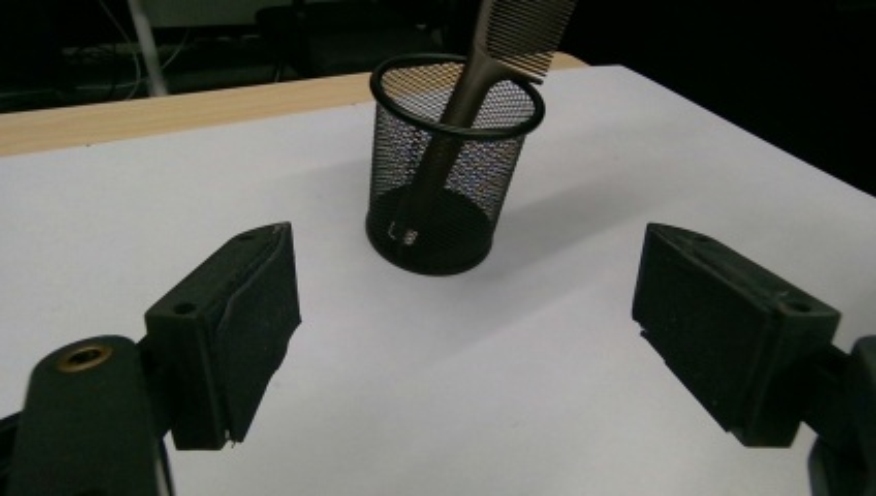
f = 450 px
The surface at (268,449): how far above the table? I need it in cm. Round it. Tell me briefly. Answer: Its height is 0 centimetres.
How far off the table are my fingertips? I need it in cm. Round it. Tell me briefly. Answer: I'd estimate 12 centimetres.
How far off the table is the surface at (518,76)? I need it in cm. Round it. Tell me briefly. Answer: Its height is 10 centimetres.
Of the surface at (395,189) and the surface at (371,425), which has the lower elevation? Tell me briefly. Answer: The surface at (371,425) is lower.
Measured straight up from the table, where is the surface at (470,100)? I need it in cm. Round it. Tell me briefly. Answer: It's 9 centimetres up.
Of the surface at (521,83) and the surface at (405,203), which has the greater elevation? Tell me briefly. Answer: It's the surface at (521,83).
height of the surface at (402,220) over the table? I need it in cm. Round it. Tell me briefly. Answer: Its height is 3 centimetres.
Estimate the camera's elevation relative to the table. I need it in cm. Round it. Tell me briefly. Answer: The camera is at 20 centimetres.
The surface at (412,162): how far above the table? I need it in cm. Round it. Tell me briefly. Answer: Its height is 7 centimetres.
